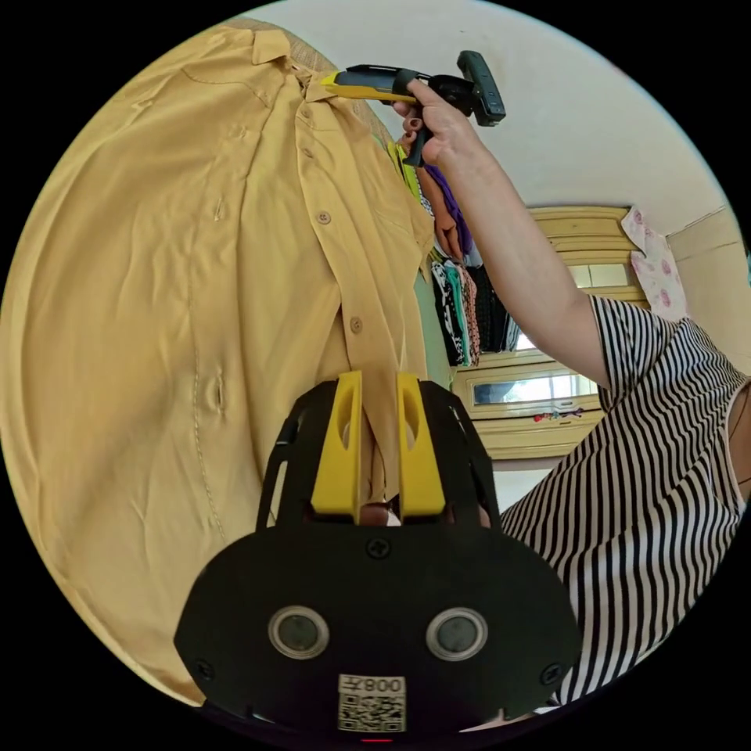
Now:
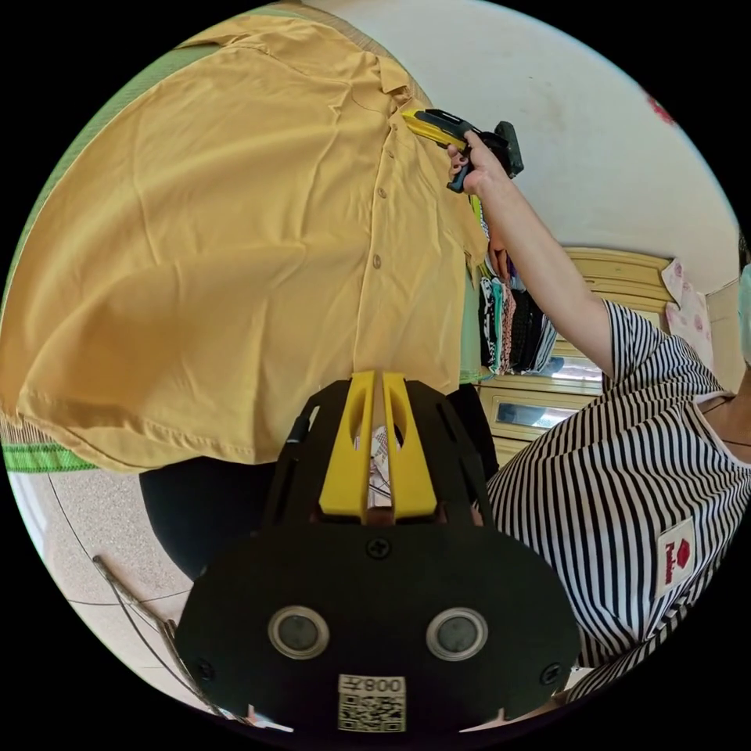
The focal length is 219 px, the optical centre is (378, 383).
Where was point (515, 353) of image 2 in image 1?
[484, 338]
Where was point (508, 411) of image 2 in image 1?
[483, 392]
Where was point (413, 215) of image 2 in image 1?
[301, 199]
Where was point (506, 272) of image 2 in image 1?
[459, 251]
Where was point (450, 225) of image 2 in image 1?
[379, 204]
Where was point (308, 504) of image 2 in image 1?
on the gripper
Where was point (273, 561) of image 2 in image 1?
on the gripper
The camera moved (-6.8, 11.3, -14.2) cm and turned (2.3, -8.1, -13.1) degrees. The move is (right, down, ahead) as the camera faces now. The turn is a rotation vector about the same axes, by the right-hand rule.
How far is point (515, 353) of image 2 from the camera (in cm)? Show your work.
Match in image 1: (484, 338)
Lens distortion: too large to triangulate
Depth by eye ≈ 103.5 cm
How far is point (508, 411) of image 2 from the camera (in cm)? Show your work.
Match in image 1: (483, 392)
Lens distortion: too large to triangulate
Depth by eye ≈ 157.3 cm
